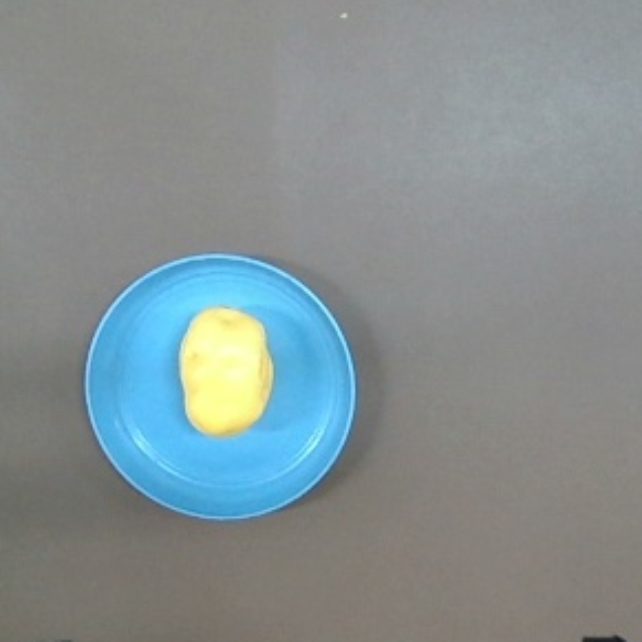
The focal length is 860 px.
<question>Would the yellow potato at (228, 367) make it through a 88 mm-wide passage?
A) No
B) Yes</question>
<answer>B</answer>
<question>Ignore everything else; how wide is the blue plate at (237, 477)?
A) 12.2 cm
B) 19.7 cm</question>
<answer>B</answer>
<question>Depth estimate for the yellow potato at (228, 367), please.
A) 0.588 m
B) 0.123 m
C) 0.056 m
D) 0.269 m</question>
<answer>A</answer>
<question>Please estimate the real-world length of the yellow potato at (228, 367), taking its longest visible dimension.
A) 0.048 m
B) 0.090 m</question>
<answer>B</answer>
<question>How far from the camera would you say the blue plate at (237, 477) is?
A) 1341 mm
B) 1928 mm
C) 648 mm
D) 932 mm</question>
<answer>C</answer>
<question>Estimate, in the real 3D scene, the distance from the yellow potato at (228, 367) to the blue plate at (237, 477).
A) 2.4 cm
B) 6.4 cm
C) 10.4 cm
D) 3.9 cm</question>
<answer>C</answer>
